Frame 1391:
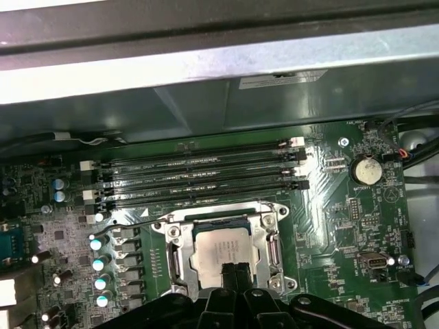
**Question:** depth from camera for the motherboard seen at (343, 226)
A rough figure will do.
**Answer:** 21 cm

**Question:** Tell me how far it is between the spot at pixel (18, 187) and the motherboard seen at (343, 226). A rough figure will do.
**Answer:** 25 cm

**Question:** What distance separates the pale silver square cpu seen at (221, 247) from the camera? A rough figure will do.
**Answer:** 20 cm

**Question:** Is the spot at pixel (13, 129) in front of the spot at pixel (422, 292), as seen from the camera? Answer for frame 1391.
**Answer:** yes

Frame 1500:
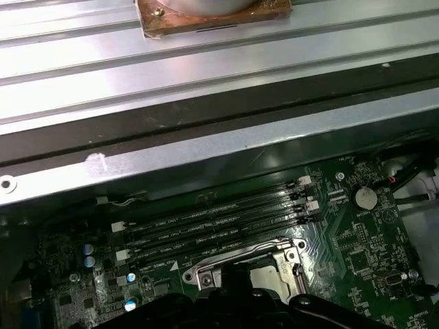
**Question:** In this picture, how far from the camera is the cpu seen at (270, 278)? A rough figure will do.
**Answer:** 21 cm

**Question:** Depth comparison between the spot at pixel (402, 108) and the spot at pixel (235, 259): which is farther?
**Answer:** the spot at pixel (235, 259)

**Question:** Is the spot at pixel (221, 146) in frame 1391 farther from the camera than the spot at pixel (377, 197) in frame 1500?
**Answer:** no

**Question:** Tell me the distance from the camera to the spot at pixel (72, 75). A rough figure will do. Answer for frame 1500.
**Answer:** 25 cm

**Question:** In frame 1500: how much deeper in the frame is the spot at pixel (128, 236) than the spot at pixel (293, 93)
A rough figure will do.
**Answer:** 12 cm

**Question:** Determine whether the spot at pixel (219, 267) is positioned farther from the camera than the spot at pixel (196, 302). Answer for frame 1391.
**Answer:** yes

